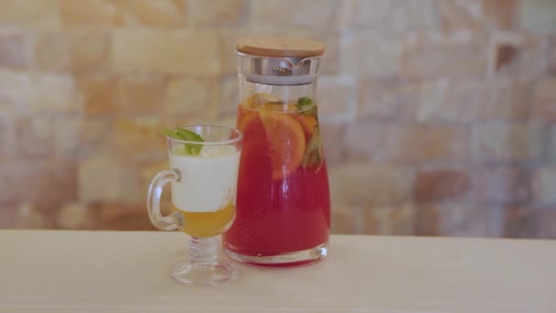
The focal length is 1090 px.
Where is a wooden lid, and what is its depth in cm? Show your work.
Location: (280, 47)
Edge pixels: (236, 45), (324, 48)
Apparent size = √((324 − 236)² + (48 − 45)²) = 88 px
True size ≈ 8.8 cm
Distance from the camera = focal length × true size / apparent size = 1090 × 8.8 / 88 = 109.0 cm
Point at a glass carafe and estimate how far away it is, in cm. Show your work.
Location: (280, 156)
Edge pixels: (278, 37), (280, 264)
Apparent size = √((280 − 278)² + (264 − 37)²) = 227 px
True size ≈ 23.2 cm
Distance from the camera = focal length × true size / apparent size = 1090 × 23.2 / 227 = 111.4 cm
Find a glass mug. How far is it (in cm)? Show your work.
Location: (200, 200)
Edge pixels: (195, 283), (204, 125)
Apparent size = √((204 − 195)² + (283 − 125)²) = 158 px
True size ≈ 15.4 cm
Distance from the camera = focal length × true size / apparent size = 1090 × 15.4 / 158 = 106.2 cm
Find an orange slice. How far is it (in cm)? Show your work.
Location: (283, 142)
Edge pixels: (278, 113), (290, 173)
Apparent size = √((290 − 278)² + (173 − 113)²) = 61 px
True size ≈ 6.2 cm
Distance from the camera = focal length × true size / apparent size = 1090 × 6.2 / 61 = 110.8 cm
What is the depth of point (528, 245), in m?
1.21
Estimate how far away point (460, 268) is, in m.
1.14
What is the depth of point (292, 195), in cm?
111.3
